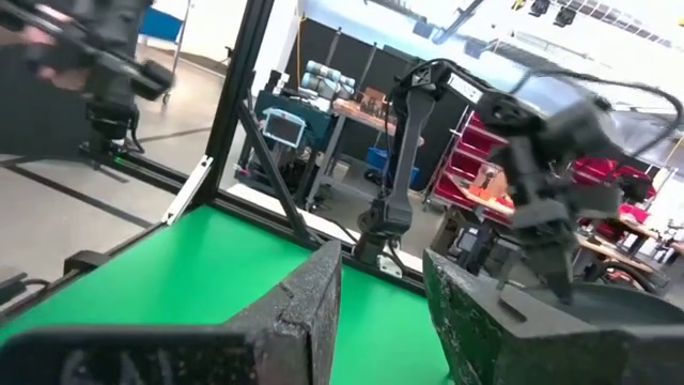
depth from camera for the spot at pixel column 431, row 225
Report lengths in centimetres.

The distance between the lens and the spot at pixel column 431, row 225 is 367.6 centimetres.

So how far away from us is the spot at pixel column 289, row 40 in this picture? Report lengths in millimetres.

Along the camera's viewing axis, the spot at pixel column 289, row 40 is 3708 millimetres out.

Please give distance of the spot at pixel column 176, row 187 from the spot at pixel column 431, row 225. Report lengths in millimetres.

The estimated distance from the spot at pixel column 431, row 225 to the spot at pixel column 176, row 187 is 3259 millimetres.

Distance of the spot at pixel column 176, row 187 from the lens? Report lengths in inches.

The spot at pixel column 176, row 187 lies at roughly 27.3 inches from the camera.

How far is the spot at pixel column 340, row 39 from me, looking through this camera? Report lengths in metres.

From the lens, the spot at pixel column 340, row 39 is about 3.605 metres away.

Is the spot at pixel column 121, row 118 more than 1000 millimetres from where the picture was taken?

No

